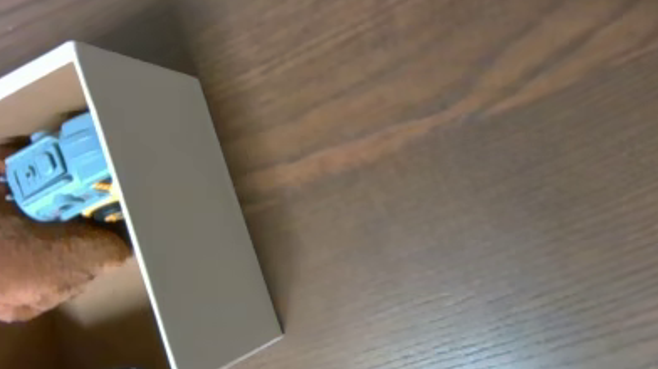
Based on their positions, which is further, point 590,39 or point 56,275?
point 56,275

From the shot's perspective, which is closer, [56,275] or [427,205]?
[427,205]

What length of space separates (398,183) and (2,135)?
254 mm

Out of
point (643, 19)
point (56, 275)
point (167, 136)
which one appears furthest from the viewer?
point (56, 275)

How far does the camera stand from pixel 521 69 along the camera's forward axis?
306 mm

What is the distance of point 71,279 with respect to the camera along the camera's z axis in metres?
0.370

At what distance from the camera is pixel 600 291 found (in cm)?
28.6

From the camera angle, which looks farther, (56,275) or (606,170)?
(56,275)

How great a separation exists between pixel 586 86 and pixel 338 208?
16.5 centimetres

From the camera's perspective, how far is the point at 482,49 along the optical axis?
31.5 cm

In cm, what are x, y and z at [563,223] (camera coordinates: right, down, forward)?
(13.3, 2.2, 29.5)

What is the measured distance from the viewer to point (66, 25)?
0.434m

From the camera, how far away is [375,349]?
33.8cm

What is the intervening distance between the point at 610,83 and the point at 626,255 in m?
0.097

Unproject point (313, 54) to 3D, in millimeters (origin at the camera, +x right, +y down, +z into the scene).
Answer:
(-9, -83, 358)

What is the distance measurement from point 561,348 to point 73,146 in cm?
30.7

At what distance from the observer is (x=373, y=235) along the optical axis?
34.0 cm

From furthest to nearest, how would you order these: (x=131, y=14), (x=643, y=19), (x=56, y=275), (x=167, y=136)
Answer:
(x=131, y=14), (x=56, y=275), (x=167, y=136), (x=643, y=19)

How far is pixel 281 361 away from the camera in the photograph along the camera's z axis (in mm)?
363

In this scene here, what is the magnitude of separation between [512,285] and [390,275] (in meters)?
0.075

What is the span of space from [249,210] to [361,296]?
0.096 meters

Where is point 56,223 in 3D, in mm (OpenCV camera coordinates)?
(-172, 26, 372)

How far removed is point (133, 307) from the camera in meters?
0.406
